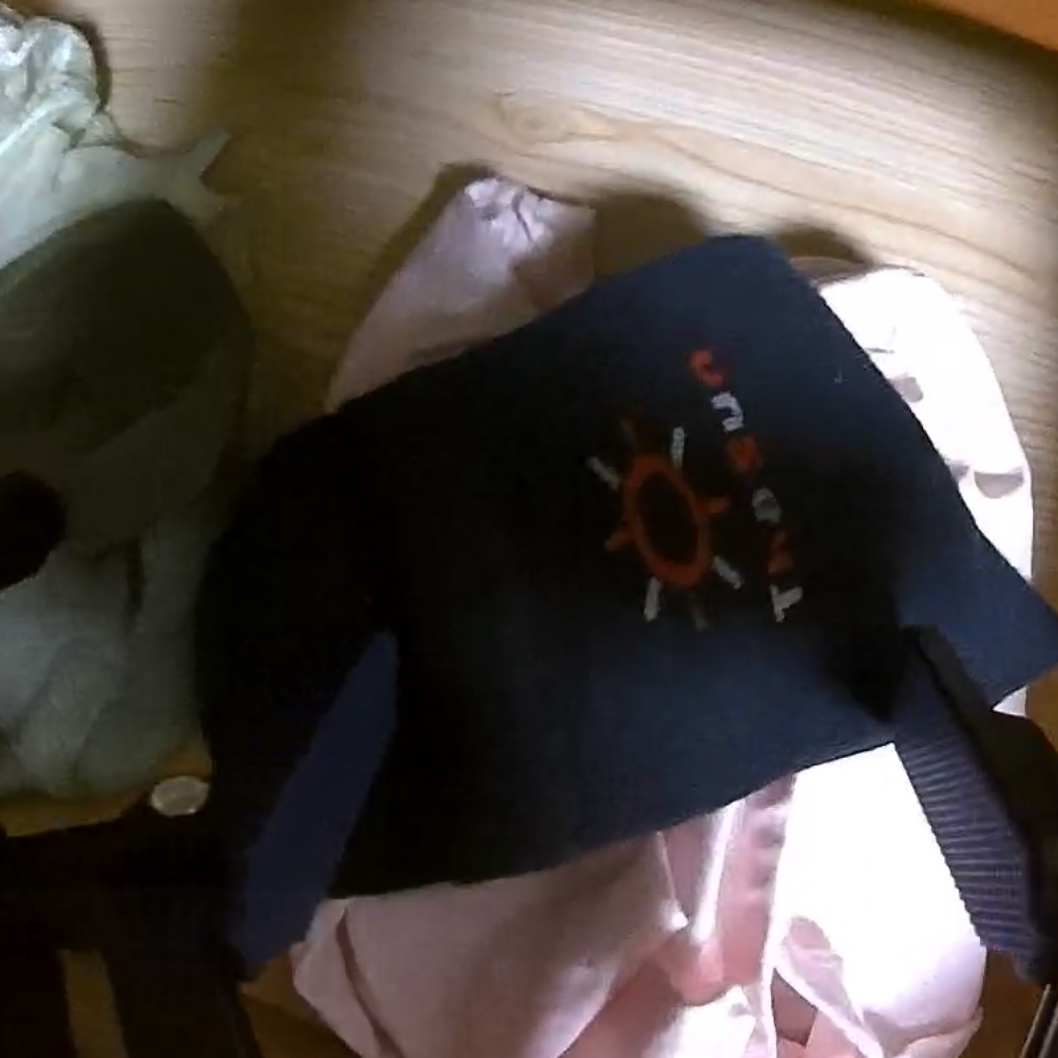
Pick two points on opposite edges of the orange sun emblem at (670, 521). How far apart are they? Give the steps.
Physical size ≈ 1.7 cm
Edge pixels: (610, 534), (725, 510)
Size in pixels = √((725 - 610)² + (534 - 510)²) = 117 px
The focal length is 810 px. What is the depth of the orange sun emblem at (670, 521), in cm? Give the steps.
Depth = focal length × physical size / size in pixels = 810 × 1.7 / 117 = 11.8 cm
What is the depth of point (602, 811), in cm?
10.3
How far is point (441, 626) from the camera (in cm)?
11.5
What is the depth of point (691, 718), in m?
0.106
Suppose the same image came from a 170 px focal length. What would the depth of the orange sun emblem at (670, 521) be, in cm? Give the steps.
Depth = focal length × physical size / size in pixels = 170 × 1.7 / 117 = 2.5 cm
